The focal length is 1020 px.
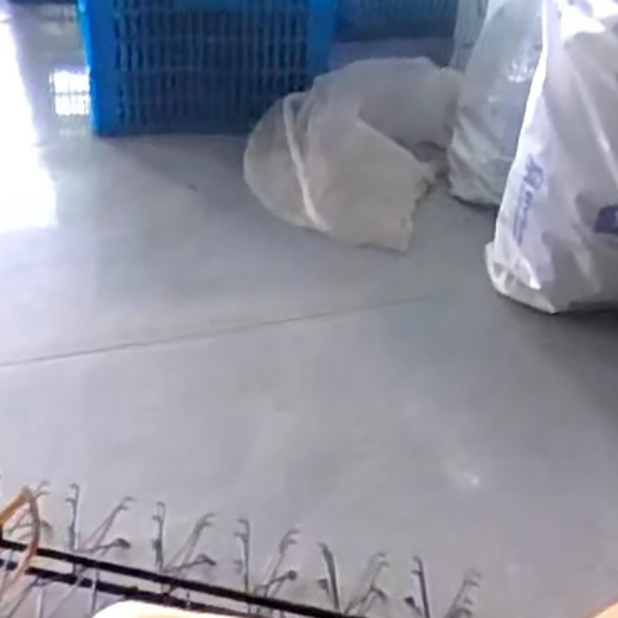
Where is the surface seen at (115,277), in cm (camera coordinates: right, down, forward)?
(-29.6, -4.8, 156.1)

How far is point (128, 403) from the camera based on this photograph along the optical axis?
1.222m

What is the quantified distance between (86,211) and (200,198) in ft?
0.647

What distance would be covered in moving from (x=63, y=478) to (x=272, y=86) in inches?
39.90

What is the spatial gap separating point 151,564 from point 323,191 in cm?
71.7

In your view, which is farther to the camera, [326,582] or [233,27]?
[233,27]

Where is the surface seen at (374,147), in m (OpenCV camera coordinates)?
(0.110, -0.269, 1.694)

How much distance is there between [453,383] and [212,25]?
76.3 centimetres

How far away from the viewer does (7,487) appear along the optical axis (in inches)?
42.00

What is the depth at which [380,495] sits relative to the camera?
1.216 metres

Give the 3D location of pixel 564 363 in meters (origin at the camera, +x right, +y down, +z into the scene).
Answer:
(0.356, 0.076, 1.427)

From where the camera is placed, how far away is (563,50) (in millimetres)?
1210

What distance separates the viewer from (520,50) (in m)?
1.564

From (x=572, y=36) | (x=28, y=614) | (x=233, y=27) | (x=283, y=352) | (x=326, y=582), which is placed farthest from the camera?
(x=233, y=27)

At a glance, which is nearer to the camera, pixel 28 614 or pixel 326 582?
pixel 28 614

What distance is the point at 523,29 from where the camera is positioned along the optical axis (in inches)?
60.93

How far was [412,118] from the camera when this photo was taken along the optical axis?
175.7cm

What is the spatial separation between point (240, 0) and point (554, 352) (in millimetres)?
804

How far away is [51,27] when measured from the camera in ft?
7.540

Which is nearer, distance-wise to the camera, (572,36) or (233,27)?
(572,36)

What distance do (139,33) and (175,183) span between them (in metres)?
0.260

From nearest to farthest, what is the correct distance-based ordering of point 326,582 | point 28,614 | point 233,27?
point 28,614 < point 326,582 < point 233,27

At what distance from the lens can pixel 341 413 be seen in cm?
128.5
